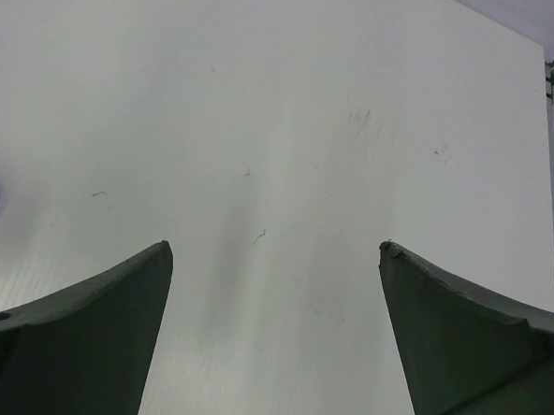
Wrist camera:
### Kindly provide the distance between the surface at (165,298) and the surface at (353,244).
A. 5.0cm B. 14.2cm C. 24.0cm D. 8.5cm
C.

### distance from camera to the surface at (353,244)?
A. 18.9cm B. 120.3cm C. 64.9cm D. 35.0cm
D.

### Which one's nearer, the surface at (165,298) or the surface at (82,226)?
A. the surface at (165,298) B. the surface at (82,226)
A.

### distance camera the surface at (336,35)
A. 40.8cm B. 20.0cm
A.

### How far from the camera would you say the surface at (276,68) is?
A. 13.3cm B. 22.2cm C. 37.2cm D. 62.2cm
C.

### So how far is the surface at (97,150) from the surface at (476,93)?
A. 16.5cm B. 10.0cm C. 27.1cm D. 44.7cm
D.

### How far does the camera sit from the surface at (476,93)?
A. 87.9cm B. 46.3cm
B.

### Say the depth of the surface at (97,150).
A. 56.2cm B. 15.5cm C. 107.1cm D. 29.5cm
D.

